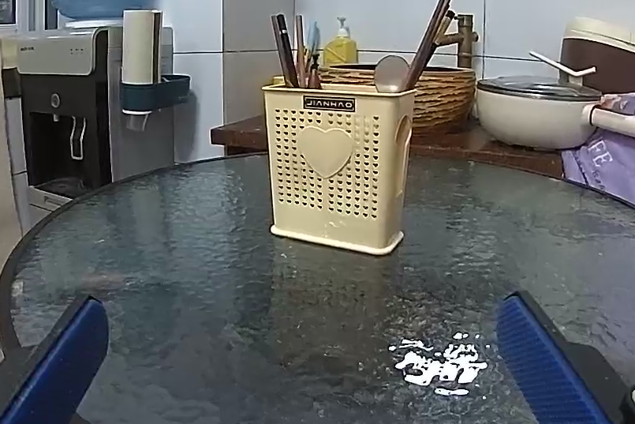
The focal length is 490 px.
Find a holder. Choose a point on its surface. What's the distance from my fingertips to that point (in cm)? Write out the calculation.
Where the fingertips would meet: at (304, 288), depth ≈ 12.9 cm
Holder: at (338, 145), depth ≈ 45.7 cm
Ahead = object depth − fingertip depth = 45.7 − 12.9 = 32.8 cm
Right of the fingertips ≈ 3.4 cm
Down from the fingertips ≈ -4.5 cm
Straight-line distance = √(ahead² + right² + down²) = √(32.8² + 3.4² + (-4.5)²) = 33.3 cm
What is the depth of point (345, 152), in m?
0.456
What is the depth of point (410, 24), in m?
1.378
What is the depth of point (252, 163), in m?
0.828
